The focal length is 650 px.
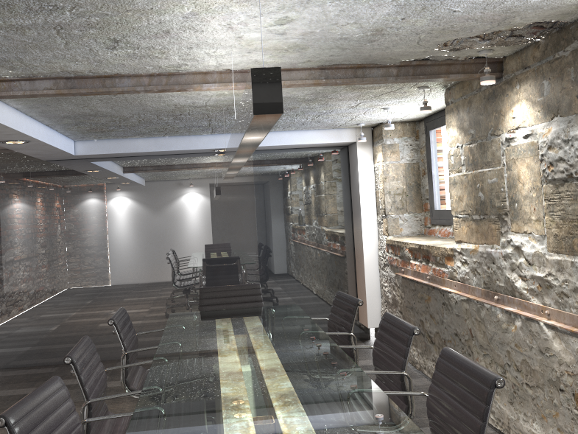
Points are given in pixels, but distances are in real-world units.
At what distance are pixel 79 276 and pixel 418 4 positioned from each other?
4949 mm

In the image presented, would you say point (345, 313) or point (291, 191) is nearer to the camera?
point (345, 313)

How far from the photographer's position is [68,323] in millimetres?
6449

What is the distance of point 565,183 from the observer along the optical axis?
303 cm

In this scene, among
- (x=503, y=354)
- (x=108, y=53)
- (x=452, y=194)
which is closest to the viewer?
(x=108, y=53)

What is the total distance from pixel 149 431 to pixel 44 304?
15.5 ft

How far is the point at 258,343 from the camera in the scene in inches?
135

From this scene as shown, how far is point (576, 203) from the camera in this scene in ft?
9.73

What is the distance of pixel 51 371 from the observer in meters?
6.17

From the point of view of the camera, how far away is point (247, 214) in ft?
21.9

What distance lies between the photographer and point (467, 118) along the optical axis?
13.4 ft

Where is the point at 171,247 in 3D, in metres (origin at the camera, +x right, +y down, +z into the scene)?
(-1.18, 0.31, 6.57)

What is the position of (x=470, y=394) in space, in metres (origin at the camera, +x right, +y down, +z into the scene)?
(0.60, 0.59, 2.20)

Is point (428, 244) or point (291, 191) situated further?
point (291, 191)

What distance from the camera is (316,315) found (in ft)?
22.1

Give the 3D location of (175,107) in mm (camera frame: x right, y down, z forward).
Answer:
(-796, -765, 4540)

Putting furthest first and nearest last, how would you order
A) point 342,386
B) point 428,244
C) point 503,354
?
point 428,244, point 503,354, point 342,386

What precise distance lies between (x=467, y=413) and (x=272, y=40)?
1.72m

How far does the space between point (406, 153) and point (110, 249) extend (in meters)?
3.05

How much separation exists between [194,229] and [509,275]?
12.0ft

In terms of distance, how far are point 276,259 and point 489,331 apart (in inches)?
120

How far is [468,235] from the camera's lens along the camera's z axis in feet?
13.8

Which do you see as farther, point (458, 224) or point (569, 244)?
point (458, 224)
